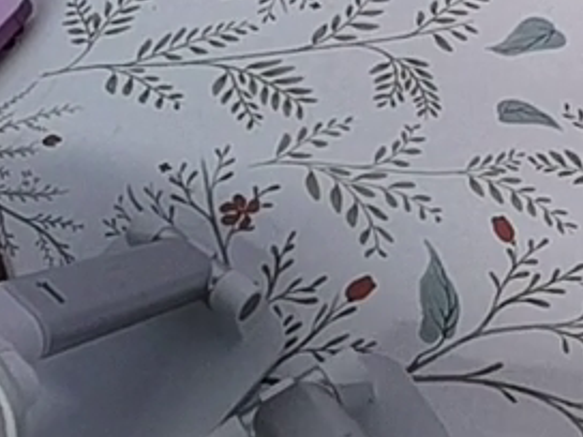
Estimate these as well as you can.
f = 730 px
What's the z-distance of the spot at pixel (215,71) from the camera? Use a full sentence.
The estimated depth of the spot at pixel (215,71) from the camera is 27.0 cm.

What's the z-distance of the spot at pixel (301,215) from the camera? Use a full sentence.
The estimated depth of the spot at pixel (301,215) from the camera is 23.5 cm.

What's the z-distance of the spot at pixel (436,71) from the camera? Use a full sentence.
The estimated depth of the spot at pixel (436,71) from the camera is 26.1 cm.

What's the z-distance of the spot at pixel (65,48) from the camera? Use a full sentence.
The estimated depth of the spot at pixel (65,48) from the camera is 28.4 cm.

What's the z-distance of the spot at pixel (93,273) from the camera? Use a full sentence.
The estimated depth of the spot at pixel (93,273) from the camera is 17.0 cm.

